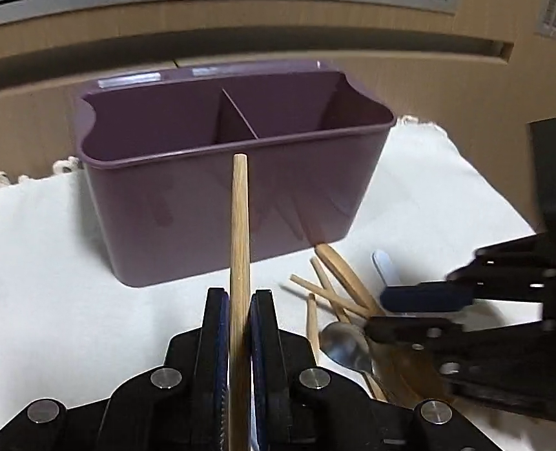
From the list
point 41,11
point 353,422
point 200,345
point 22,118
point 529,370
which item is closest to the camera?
point 353,422

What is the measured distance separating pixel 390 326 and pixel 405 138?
25.6cm

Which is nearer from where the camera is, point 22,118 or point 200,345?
point 200,345

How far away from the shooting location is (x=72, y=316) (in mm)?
221

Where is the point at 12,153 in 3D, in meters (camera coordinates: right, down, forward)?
(-0.208, -0.054, 0.259)

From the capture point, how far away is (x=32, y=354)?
0.642ft

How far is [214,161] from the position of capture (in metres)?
0.194

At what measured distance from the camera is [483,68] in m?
0.429

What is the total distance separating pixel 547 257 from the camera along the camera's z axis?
19.3 centimetres

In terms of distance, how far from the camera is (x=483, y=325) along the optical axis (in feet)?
0.867

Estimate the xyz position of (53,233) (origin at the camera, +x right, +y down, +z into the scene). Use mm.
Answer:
(-163, 9, 258)

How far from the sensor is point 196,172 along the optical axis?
7.70 inches

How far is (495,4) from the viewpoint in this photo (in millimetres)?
363

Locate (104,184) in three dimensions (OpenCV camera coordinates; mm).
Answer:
(-85, -20, 181)

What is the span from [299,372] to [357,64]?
32.9 centimetres

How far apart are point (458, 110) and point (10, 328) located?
528 mm

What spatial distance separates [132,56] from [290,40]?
0.132m

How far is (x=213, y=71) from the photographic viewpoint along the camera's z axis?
9.75 inches

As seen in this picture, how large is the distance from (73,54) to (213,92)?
0.351 ft

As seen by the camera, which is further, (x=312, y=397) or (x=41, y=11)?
(x=41, y=11)

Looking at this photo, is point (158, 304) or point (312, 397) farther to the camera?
point (158, 304)

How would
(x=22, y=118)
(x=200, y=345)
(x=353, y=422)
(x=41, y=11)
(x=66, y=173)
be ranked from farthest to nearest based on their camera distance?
(x=66, y=173) > (x=22, y=118) > (x=41, y=11) > (x=200, y=345) > (x=353, y=422)

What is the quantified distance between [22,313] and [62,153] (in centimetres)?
13.6
